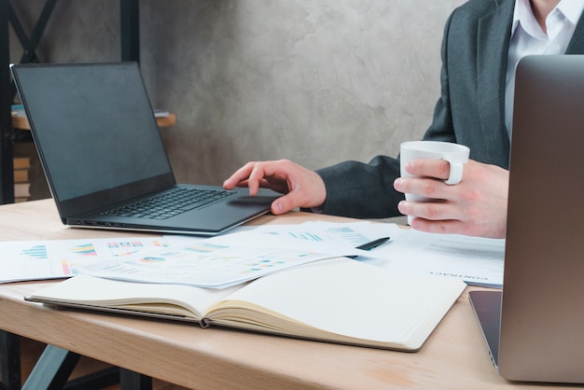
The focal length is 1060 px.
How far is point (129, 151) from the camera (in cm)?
147.1
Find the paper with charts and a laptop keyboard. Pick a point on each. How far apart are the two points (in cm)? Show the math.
Paper with charts: pixel (215, 260), depth ≈ 109.5 cm
Laptop keyboard: pixel (169, 203), depth ≈ 139.7 cm
Gap in the image plane ≈ 10.0 cm
Depth gap = 139.7 - 109.5 = 30.2 cm
Total distance = √(gap in the image plane² + depth gap²) = √(10.0² + 30.2²) = 31.8 cm
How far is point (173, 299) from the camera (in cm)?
95.9
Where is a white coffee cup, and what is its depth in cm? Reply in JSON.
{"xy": [434, 153], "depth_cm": 111.7}
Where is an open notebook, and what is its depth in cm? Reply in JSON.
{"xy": [287, 302], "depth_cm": 97.1}
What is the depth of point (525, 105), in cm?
84.7
